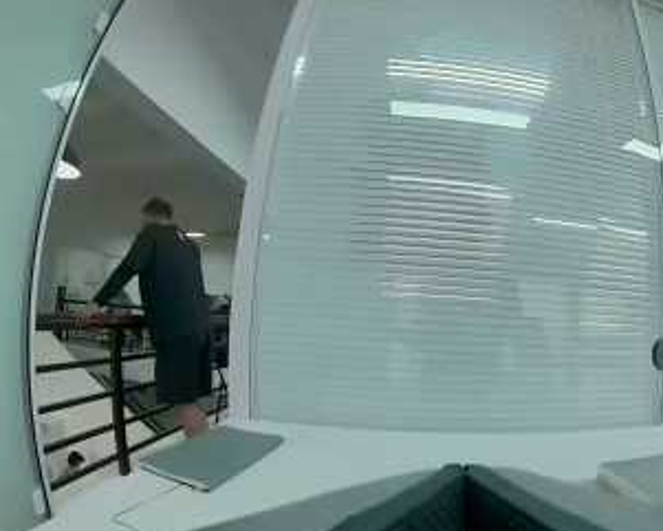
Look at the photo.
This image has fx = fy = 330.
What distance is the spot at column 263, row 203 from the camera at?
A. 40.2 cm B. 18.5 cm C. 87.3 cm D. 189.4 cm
C
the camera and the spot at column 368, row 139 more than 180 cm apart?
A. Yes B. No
B
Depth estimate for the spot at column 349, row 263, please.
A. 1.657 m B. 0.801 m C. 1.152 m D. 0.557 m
B
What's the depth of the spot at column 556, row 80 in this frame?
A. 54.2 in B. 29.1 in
B
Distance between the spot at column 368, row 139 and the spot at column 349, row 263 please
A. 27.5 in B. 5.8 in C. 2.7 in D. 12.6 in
D
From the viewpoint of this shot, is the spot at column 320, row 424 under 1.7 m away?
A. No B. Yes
B
